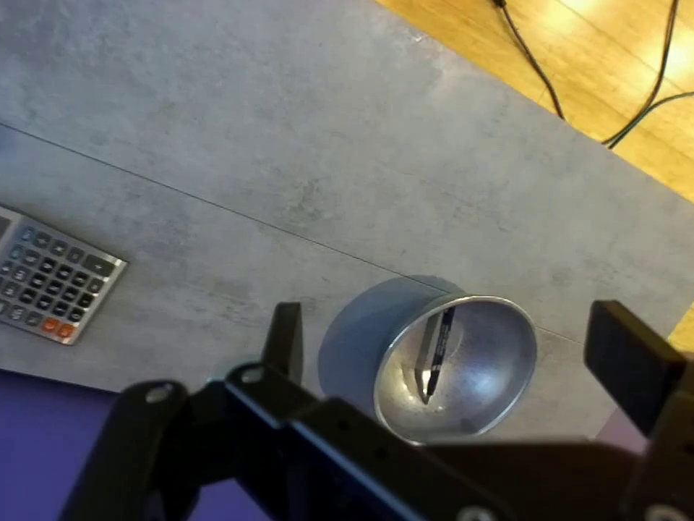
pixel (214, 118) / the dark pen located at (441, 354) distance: 14 inches
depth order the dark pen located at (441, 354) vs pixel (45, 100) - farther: the dark pen located at (441, 354)
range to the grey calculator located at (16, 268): 18 inches
